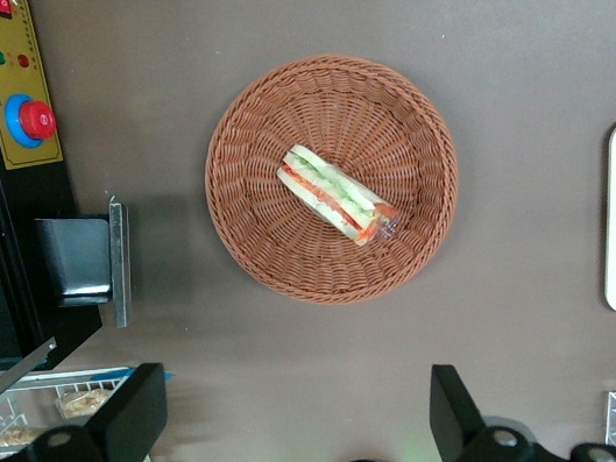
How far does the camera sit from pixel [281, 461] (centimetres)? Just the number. 71.5
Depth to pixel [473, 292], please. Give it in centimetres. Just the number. 60.2
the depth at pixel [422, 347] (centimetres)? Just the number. 63.3
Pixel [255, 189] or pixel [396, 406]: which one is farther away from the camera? pixel [396, 406]
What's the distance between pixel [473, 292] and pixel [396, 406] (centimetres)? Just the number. 21.1
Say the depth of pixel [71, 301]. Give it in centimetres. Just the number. 56.7
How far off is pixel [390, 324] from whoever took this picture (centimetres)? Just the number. 62.7
